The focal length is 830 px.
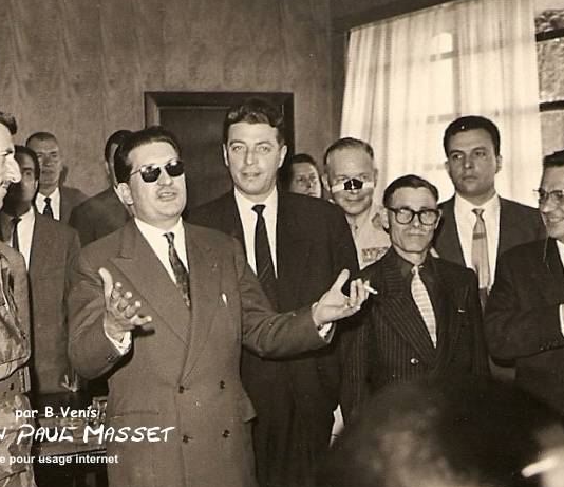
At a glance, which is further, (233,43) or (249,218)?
(233,43)

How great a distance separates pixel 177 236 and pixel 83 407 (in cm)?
67

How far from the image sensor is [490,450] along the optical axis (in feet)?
7.15

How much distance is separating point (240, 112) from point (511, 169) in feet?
5.85

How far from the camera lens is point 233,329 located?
6.95 feet

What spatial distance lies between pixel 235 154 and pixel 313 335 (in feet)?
2.24

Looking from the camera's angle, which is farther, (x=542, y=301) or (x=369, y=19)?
(x=369, y=19)

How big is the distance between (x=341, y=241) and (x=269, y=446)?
668mm

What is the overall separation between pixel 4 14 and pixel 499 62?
2321mm

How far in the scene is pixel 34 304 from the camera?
2.62 m

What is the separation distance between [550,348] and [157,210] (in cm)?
126

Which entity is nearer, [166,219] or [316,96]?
[166,219]

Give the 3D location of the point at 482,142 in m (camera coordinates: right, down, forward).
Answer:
(0.79, -0.40, 3.33)

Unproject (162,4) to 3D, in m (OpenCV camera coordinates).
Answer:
(-0.60, -1.20, 4.14)

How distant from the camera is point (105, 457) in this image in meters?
2.22

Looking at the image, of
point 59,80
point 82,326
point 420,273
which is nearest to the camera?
point 82,326

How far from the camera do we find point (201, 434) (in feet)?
6.64

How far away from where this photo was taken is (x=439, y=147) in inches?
169

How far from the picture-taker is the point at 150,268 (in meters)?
2.06

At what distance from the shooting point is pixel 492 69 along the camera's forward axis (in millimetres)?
4059

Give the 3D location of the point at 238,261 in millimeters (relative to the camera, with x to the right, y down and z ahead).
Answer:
(-116, 47, 2193)

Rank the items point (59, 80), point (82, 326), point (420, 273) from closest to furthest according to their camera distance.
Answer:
point (82, 326), point (420, 273), point (59, 80)

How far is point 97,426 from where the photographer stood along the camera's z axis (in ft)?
7.42
